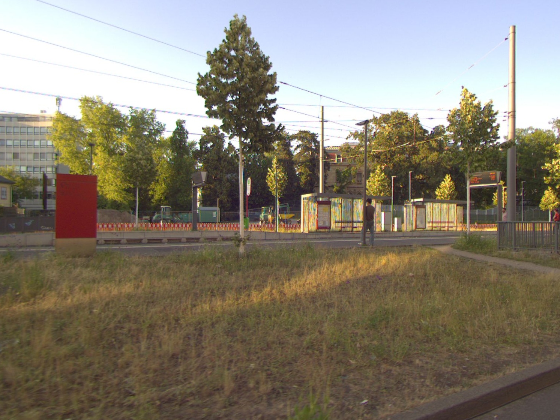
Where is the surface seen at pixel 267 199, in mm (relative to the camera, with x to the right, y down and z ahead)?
(-2555, -1996, 72872)

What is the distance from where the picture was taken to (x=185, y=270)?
7.80 meters

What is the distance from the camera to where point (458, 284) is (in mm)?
7853

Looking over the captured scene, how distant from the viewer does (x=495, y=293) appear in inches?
277

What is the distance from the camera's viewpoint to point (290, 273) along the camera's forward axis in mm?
8028

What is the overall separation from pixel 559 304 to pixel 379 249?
650 cm

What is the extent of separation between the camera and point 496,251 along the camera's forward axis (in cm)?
1303

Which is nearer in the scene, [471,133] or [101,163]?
[471,133]

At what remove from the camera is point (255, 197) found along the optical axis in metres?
67.7

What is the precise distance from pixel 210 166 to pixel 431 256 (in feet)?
196

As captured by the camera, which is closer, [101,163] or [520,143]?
[101,163]

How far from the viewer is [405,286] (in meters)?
7.47

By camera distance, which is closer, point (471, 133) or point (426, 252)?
point (426, 252)

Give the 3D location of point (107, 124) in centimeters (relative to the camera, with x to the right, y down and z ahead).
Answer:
(-2899, -1385, 6188)

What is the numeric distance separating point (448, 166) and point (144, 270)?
70.0m

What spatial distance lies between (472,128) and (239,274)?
39.3 ft

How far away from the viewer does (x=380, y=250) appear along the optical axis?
41.3 ft

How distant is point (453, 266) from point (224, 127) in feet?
23.4

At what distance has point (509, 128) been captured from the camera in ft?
55.9

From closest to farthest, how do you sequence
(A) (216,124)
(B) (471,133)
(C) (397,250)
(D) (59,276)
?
(D) (59,276) → (A) (216,124) → (C) (397,250) → (B) (471,133)

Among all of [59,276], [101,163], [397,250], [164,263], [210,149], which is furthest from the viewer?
[210,149]

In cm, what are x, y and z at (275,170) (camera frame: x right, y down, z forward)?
(-34, -281, 2729)

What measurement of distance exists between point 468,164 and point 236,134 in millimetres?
9950
